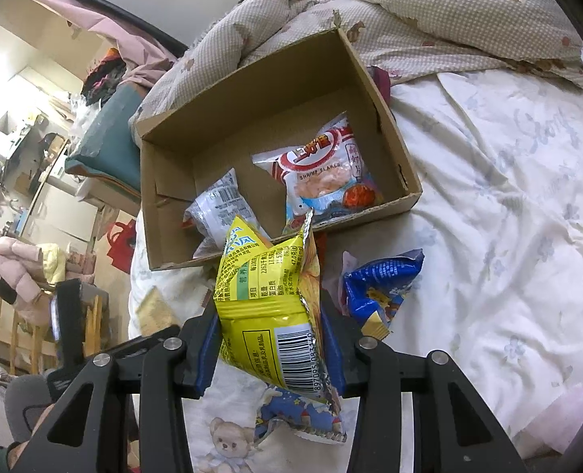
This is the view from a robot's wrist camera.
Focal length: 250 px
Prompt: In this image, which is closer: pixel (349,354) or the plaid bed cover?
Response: can't see any plaid bed cover

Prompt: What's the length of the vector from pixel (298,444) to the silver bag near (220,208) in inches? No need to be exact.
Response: 11

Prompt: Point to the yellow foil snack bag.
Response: (268,292)

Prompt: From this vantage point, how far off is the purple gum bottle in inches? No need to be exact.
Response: not found

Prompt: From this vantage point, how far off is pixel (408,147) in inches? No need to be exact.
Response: 10

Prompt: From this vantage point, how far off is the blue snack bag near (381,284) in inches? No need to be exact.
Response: 7

